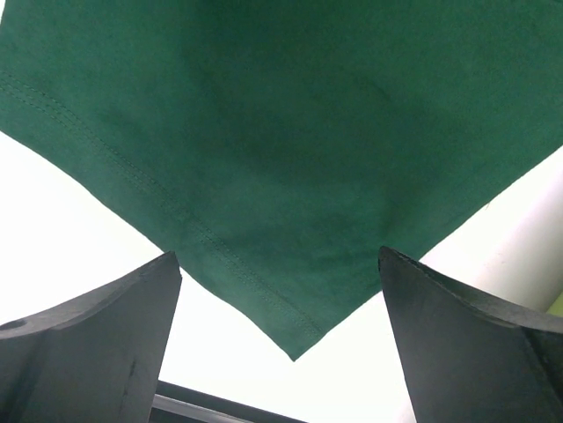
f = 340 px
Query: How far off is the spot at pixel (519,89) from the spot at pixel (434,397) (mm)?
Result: Looks like 113 mm.
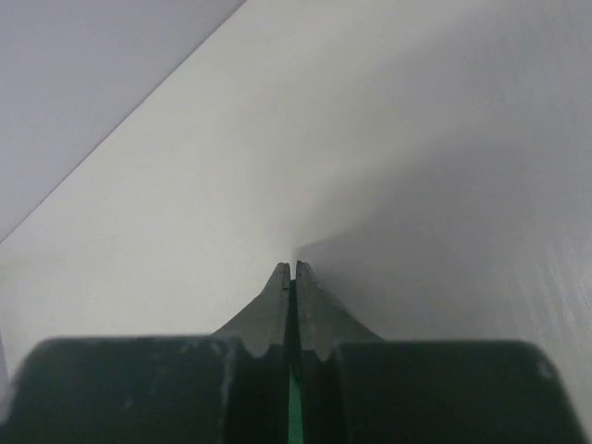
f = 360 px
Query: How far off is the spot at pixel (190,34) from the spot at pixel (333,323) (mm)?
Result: Looks like 170 mm.
